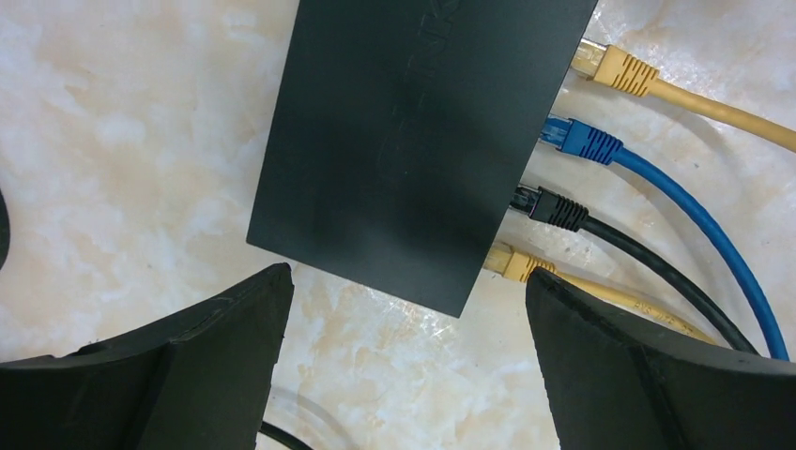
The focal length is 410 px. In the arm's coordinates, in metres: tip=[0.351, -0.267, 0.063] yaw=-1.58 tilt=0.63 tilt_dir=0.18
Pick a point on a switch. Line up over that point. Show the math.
Switch: pixel (414, 141)
Spot straight below the gripper: (411, 258)
Error right in the picture ≈ 0.001 m
Error up in the picture ≈ 0.048 m
Picture right, in the arm's axes = (cos(yaw), sin(yaw)) = (cos(-1.58), sin(-1.58)) = (-0.009, -1.000)
Picture up, in the arm's axes = (-sin(yaw), cos(yaw)) = (1.000, -0.009)
Move = error right × picture right + error up × picture up = 0.001 × (-0.009, -1.000) + 0.048 × (1.000, -0.009) = (0.048, -0.001) m
Target = tip + move = (0.351, -0.267) + (0.048, -0.001) = (0.399, -0.268) m
Length of the move = √(0.048² + (-0.001)²) = 0.048 m
Already lined up (within 0.02 m)? 0.048 ≥ 0.02, so no
